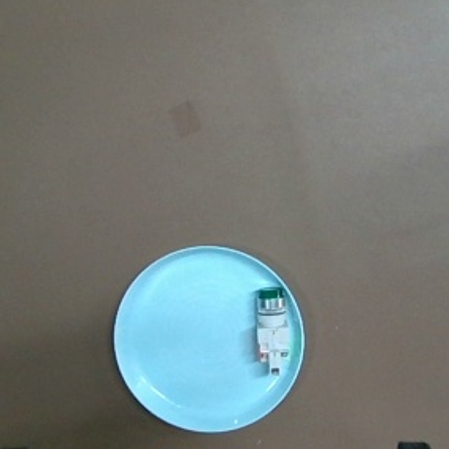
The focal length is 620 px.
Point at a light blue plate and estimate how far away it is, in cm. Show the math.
Position in the image: (191, 367)
Opposite edges: (115, 339), (303, 339)
Apparent size = 303 - 115 = 188 px
Real size ≈ 18.4 cm
Distance = focal length · real size / apparent size = 620 · 18.4 / 188 = 60.7 cm
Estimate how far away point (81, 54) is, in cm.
59.1
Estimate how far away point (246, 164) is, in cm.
59.6
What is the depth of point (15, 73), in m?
0.59
